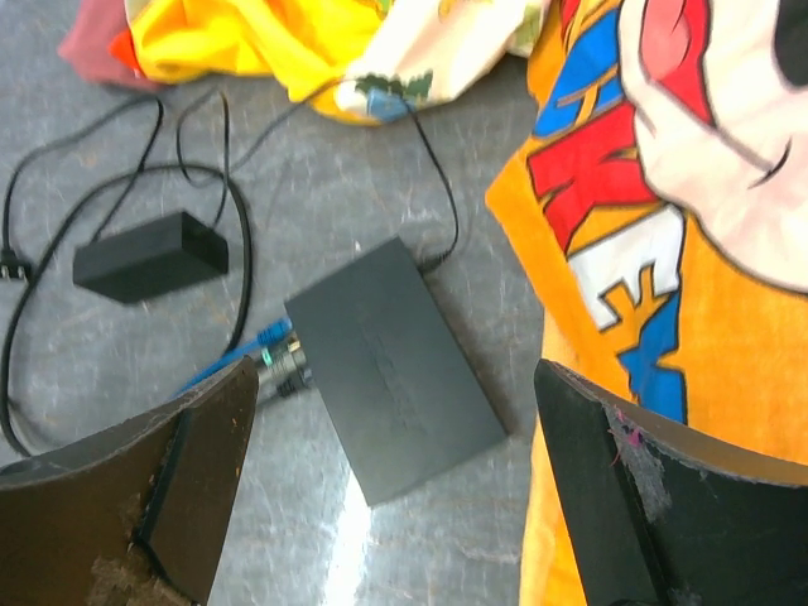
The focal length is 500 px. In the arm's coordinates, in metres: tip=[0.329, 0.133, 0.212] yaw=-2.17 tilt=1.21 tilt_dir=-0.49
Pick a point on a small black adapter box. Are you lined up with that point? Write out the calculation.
Small black adapter box: at (164, 255)
Where the gripper would land if lowered straight down: (478, 422)
Offset right in the picture ≈ -0.223 m
Offset up in the picture ≈ 0.128 m
Picture right, in the arm's axes = (cos(yaw), sin(yaw)) = (cos(-2.17), sin(-2.17)) = (-0.564, -0.826)
Picture up, in the arm's axes = (-sin(yaw), cos(yaw)) = (0.826, -0.564)
Move = offset right × picture right + offset up × picture up = -0.223 × (-0.564, -0.826) + 0.128 × (0.826, -0.564) = (0.231, 0.112) m
Target = tip + move = (0.329, 0.133) + (0.231, 0.112) = (0.560, 0.245) m
Distance to move = √(0.231² + 0.112²) = 0.257 m
Lined up (within 0.02 m)? 0.257 ≥ 0.02, so no
